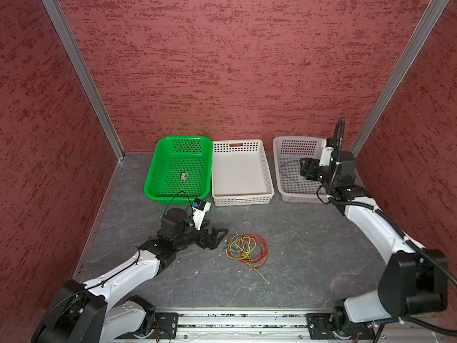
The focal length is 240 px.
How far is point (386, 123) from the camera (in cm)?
104.0
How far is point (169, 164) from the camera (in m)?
1.192
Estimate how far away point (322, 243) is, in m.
0.945
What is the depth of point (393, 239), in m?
0.482
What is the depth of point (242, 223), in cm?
99.3
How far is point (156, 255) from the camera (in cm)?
61.0
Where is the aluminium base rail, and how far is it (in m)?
(194, 326), 0.763 m
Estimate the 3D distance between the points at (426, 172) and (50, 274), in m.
1.288
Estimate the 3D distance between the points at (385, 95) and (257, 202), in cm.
69.1
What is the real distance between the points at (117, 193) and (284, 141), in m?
0.825
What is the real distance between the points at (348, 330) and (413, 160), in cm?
62.7
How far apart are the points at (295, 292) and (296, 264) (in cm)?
10.2
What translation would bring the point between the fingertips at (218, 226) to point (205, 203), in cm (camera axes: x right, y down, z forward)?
-3.8, -8.7, -7.9
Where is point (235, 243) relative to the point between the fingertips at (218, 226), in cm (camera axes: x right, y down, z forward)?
6.2, 8.3, 7.7
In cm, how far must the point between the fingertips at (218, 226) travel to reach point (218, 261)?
15.0
